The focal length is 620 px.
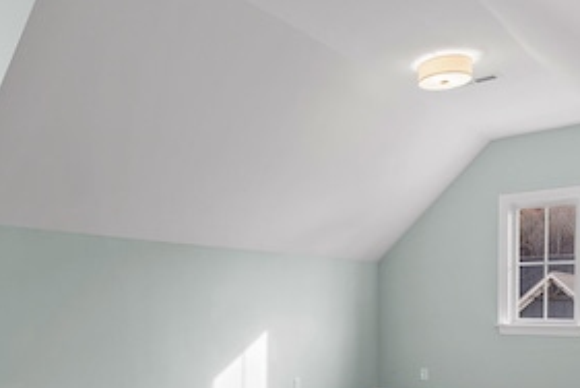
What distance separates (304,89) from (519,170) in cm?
306

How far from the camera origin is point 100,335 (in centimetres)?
385

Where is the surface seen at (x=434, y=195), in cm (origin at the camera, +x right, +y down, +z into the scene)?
(140, 5, 681)

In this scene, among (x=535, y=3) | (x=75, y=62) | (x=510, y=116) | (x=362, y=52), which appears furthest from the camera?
(x=510, y=116)

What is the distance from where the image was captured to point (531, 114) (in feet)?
19.2

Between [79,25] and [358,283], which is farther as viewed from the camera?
[358,283]

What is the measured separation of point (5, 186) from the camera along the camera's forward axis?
10.6 ft

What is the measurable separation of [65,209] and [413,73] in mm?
2500

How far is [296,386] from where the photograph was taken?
571 centimetres

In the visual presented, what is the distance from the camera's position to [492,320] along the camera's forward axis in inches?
251

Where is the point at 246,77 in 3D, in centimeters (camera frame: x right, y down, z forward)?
(-28, -67, 384)

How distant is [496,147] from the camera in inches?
262

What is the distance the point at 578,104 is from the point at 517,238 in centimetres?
149

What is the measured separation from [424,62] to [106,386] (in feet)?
9.59

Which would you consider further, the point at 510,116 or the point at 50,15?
the point at 510,116

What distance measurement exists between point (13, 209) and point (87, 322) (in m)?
0.90

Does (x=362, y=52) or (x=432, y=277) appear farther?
(x=432, y=277)

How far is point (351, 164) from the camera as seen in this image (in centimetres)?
535

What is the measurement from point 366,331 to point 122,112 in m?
4.30

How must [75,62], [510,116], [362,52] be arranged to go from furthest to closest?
1. [510,116]
2. [362,52]
3. [75,62]

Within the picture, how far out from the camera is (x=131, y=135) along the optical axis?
3.57m

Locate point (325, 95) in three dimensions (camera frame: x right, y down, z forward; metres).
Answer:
(0.20, -0.63, 4.43)

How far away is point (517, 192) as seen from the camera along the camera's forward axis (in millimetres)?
6476
